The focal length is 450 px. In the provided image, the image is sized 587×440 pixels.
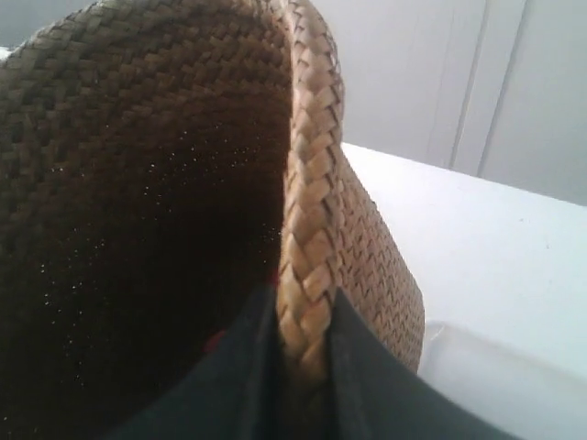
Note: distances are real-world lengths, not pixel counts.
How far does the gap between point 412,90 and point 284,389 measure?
94.4 cm

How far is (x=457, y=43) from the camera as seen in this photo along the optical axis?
845 millimetres

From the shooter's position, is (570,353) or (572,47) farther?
(572,47)

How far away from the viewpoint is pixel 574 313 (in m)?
0.436

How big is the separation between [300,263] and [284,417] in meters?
0.027

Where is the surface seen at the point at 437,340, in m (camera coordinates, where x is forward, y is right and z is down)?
(0.416, 0.133, 0.127)

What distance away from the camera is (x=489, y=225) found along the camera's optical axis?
524 millimetres

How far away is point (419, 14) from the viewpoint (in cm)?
85.2

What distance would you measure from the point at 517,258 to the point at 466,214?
0.250ft

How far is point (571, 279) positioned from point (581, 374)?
4.33 inches

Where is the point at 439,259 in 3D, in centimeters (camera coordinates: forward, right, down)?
(48.9, 15.9, 6.3)

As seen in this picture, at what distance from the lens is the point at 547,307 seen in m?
0.442

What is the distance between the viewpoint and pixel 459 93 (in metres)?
0.897

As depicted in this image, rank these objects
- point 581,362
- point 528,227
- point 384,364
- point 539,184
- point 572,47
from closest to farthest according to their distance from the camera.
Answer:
point 384,364, point 581,362, point 528,227, point 572,47, point 539,184

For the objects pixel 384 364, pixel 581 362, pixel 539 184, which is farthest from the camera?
pixel 539 184

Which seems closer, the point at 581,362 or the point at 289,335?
the point at 289,335

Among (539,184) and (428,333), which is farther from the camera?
(539,184)

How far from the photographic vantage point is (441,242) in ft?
1.663

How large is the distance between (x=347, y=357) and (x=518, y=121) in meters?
0.915

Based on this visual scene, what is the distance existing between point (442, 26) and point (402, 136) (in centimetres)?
26.3

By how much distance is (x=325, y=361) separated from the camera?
0.080 m

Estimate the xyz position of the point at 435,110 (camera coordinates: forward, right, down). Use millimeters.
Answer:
(948, 298, -190)

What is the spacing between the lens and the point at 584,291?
45.5cm
